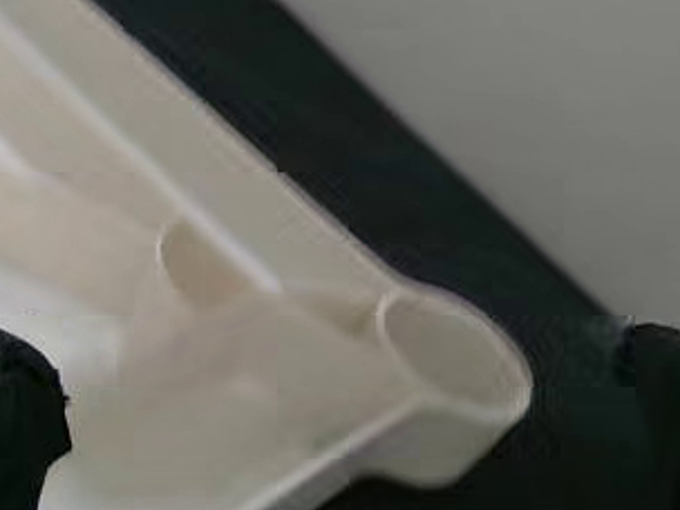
Operator: Say the depth of the surface at (240, 457). Give it in cm.
Robot: 24.3
Operator: Need depth of the surface at (213, 392) from the camera. Give it in cm.
Robot: 25.6
Operator: Tell me the distance from the camera to the surface at (229, 367). Give it in cm.
Robot: 26.2
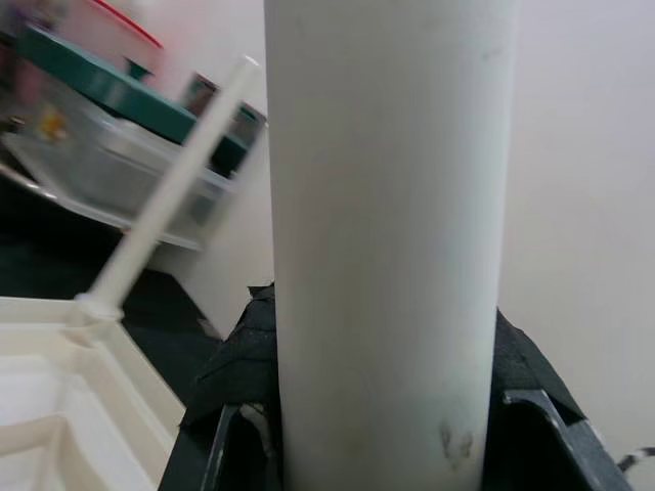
Operator: Say the depth of the surface at (79, 130). Give it in cm.
Robot: 57.0
Operator: Need depth of the surface at (76, 368) from the camera. Give it in cm.
Robot: 42.5
Operator: Tell me the distance from the camera to the surface at (299, 392). Give it in cm.
Robot: 5.9
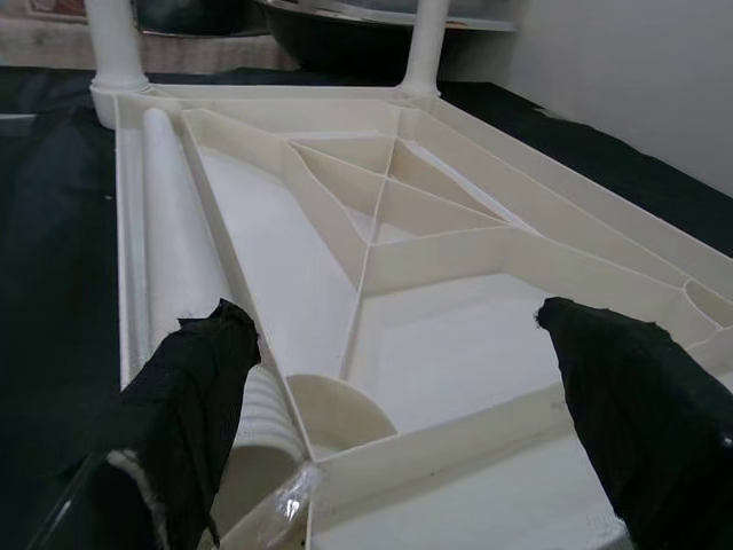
Operator: Say the depth of the surface at (422, 112). Give it in cm.
Robot: 48.9
Operator: Need depth of the surface at (57, 387) from the camera. Give it in cm.
Robot: 18.0
Operator: Tell me the distance from the camera to the surface at (204, 251). Give it in cm.
Robot: 20.6
